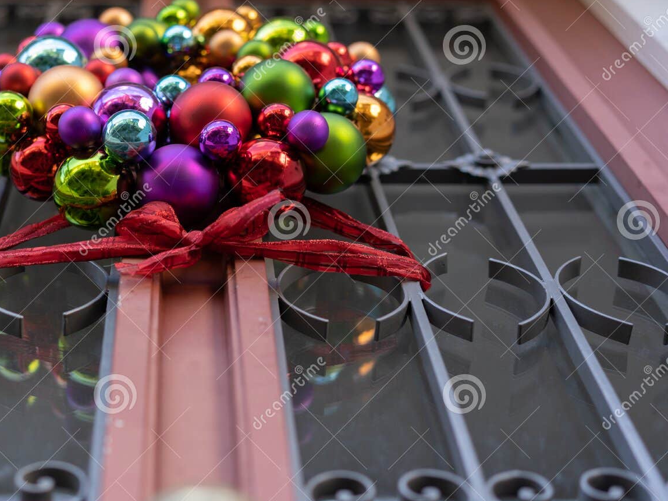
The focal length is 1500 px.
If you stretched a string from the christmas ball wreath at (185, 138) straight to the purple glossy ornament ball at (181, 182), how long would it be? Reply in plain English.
In the real scene, the christmas ball wreath at (185, 138) and the purple glossy ornament ball at (181, 182) are separated by 0.05 metres, point to point.

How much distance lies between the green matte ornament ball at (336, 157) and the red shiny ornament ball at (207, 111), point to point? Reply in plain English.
The estimated distance from the red shiny ornament ball at (207, 111) to the green matte ornament ball at (336, 157) is 0.12 metres.

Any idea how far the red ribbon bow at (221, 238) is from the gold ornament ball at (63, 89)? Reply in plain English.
Straight-line distance, the red ribbon bow at (221, 238) to the gold ornament ball at (63, 89): 0.20 metres.

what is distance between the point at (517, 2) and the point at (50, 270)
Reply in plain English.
The distance from the point at (517, 2) to the point at (50, 270) is 0.73 metres.

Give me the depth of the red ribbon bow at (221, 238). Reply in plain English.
The distance between the lens and the red ribbon bow at (221, 238) is 1.28 metres.

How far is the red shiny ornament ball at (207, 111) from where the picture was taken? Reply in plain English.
The red shiny ornament ball at (207, 111) lies at roughly 1.29 metres from the camera.

